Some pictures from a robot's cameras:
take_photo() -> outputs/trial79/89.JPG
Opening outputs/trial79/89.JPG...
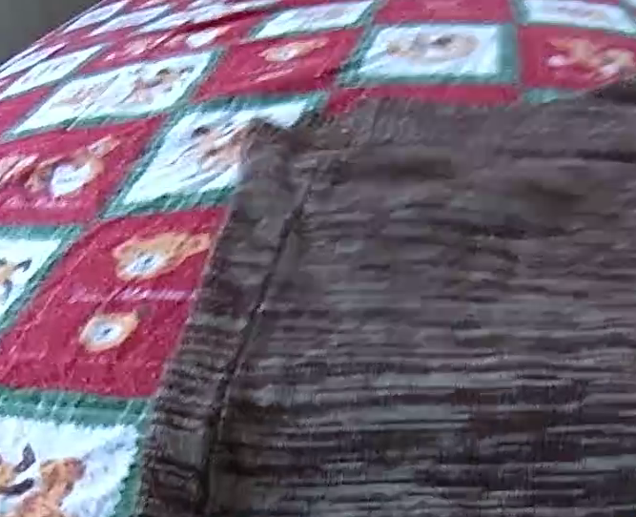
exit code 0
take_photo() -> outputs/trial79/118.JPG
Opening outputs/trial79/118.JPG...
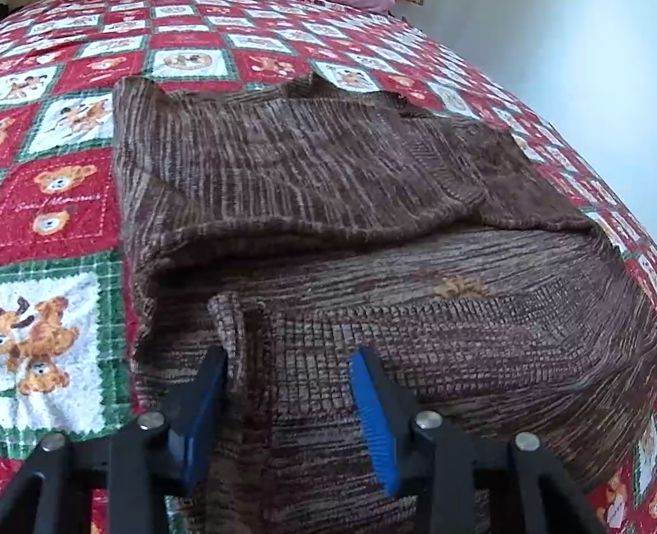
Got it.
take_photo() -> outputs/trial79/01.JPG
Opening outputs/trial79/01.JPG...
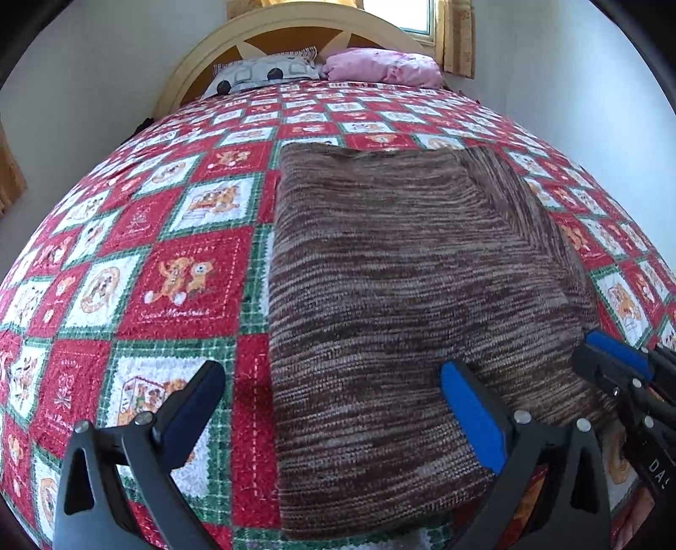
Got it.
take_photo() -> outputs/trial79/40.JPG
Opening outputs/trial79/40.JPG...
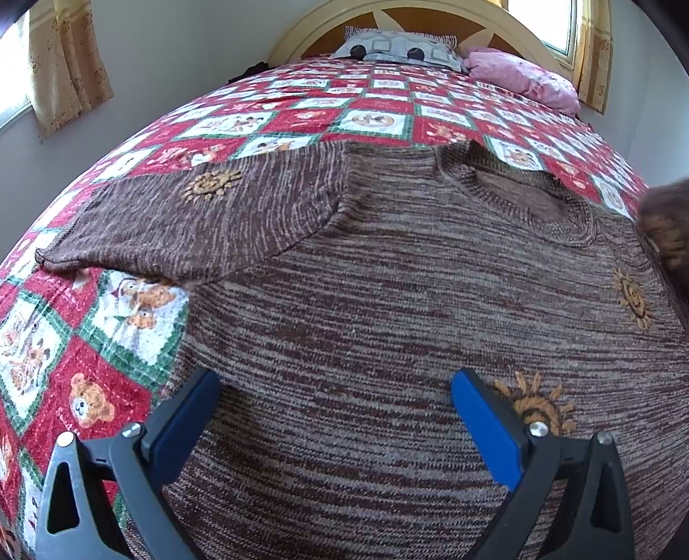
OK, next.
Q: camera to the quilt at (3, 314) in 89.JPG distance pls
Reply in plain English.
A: About 21 centimeters from the camera.
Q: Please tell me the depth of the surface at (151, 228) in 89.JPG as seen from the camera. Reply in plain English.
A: 23 centimeters, roughly.
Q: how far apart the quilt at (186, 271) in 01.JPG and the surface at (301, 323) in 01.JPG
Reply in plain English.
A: Roughly 10 centimeters in a straight line.
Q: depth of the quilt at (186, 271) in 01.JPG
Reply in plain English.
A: The depth is 15 centimeters.
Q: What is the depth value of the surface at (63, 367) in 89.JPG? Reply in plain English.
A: Roughly 17 centimeters.
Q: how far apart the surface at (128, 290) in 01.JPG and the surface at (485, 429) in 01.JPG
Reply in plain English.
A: That's roughly 22 centimeters.
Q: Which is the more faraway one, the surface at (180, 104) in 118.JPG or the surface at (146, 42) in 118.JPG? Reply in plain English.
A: The surface at (146, 42) in 118.JPG is further away.
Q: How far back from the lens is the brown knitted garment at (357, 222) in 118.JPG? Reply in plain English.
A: It's 19 centimeters away.
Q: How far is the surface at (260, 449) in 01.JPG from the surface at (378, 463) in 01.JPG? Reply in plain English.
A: I get 5 centimeters.
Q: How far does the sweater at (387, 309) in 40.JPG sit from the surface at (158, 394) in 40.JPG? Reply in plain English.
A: Somewhere around 11 centimeters.
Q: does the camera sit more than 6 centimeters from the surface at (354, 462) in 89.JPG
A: Yes.
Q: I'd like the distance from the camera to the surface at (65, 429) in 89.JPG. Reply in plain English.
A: The depth is 15 centimeters.
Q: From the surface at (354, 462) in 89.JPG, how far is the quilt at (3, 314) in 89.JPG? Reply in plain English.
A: It's about 16 centimeters.
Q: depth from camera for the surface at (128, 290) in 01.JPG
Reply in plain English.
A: It's roughly 14 centimeters from the lens.
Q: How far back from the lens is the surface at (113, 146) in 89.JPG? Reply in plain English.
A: The camera is 30 centimeters from the surface at (113, 146) in 89.JPG.
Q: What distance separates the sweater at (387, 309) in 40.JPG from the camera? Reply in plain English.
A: About 13 centimeters.
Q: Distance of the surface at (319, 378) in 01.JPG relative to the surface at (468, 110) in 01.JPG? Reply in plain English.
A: Roughly 92 centimeters.
